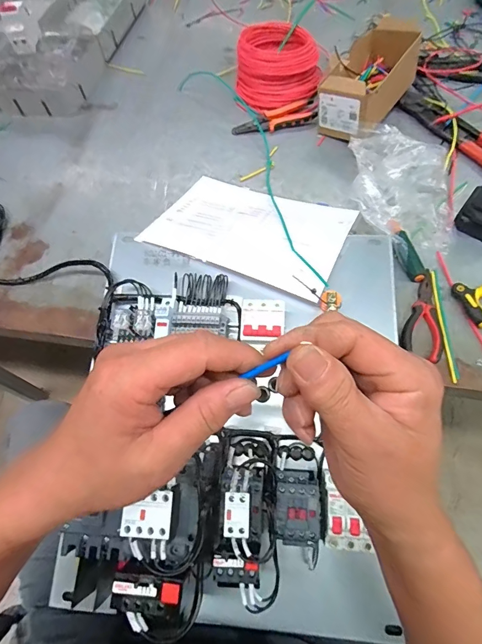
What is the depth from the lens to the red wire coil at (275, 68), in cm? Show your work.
Opposite edges: (272, 21), (272, 110)
Real span across the line of sight ≈ 19.0 cm
Span in pixels = 110 − 21 = 89 px
Focal length ≈ 380 px
Distance = focal length × real span / span in pixels = 380 × 19.0 / 89 = 81.1 cm
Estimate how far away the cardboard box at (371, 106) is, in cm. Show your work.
Opposite edges: (413, 23), (321, 134)
Real span across the line of sight ≈ 28.1 cm
Span in pixels = √((413 − 321)² + (134 − 23)²) = 144 px
Distance = focal length × real span / span in pixels = 380 × 28.1 / 144 = 74.2 cm
